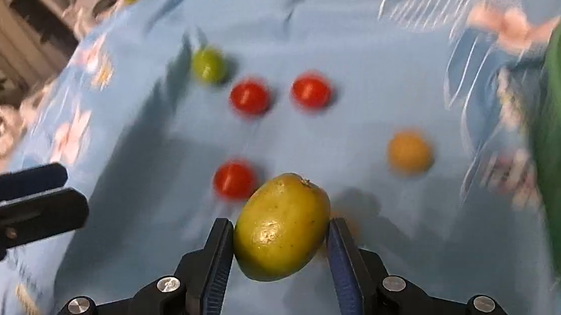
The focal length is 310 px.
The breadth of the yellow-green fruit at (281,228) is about 31 mm.
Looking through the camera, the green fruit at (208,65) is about 270 mm away.
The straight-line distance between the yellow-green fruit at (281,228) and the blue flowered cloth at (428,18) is 226 mm.
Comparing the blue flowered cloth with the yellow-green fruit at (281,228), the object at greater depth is the blue flowered cloth.
